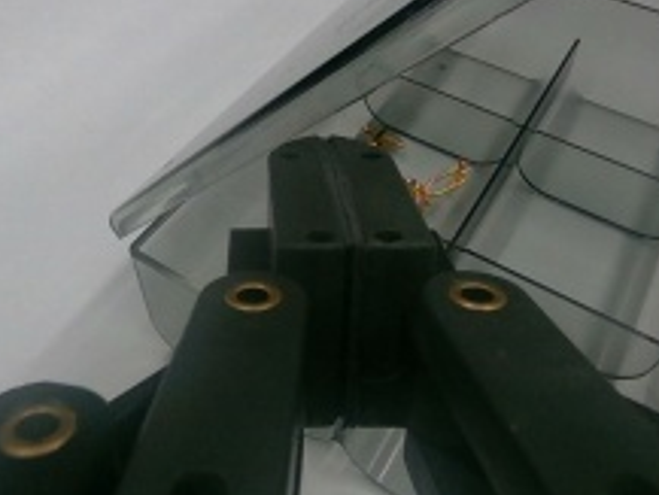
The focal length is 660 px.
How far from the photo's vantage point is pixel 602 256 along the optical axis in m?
0.221

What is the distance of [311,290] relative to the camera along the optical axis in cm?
8.3

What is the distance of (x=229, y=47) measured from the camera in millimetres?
279

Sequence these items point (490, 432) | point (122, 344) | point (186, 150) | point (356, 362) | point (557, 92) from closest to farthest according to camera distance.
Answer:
point (490, 432) < point (356, 362) < point (122, 344) < point (186, 150) < point (557, 92)

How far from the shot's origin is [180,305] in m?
0.156

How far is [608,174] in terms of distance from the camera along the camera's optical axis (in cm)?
24.4

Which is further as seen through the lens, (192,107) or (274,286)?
(192,107)

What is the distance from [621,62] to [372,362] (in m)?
0.212

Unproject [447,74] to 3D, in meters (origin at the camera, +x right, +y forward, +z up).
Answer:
(0.049, 0.274, 0.072)

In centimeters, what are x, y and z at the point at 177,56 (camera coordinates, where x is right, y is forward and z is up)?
(-6.5, 27.2, 8.1)

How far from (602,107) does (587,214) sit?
60mm

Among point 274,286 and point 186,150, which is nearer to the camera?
point 274,286

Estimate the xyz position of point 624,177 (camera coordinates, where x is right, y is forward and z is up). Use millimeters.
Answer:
(105, 243, 25)

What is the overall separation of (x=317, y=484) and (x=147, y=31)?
206 mm

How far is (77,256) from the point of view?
20.7 cm

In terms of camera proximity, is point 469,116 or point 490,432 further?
point 469,116

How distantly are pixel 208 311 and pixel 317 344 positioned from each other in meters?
0.017

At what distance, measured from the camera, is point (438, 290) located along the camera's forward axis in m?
0.079

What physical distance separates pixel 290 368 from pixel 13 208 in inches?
7.28

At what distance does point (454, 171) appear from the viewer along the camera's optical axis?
0.773ft

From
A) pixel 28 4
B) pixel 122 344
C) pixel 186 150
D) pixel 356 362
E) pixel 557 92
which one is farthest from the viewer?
pixel 28 4

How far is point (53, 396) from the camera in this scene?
0.065 meters
